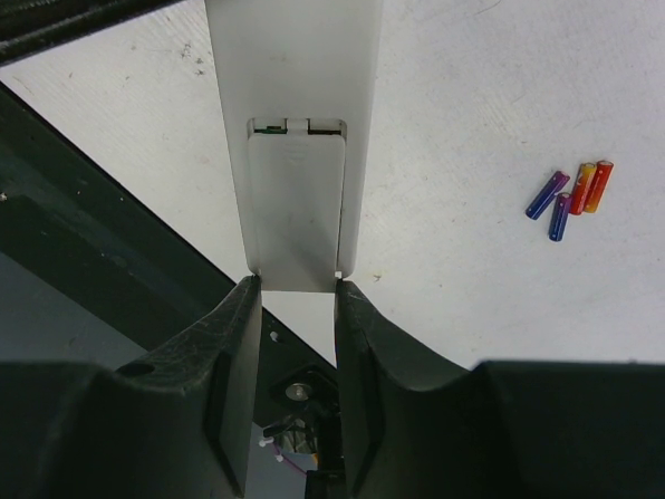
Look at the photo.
depth of the battery cover at column 295, row 203
In m, please. Return JSON.
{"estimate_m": 0.126}
If the jaws kept going straight ahead, would they pass within 0.02 m of the battery cover at column 295, row 203? Return JSON.
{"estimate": false}
